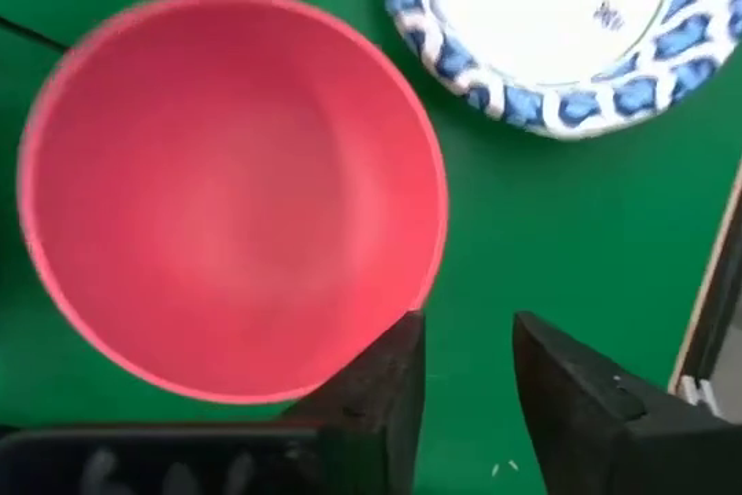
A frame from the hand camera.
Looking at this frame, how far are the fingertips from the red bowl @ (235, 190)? 15.5cm
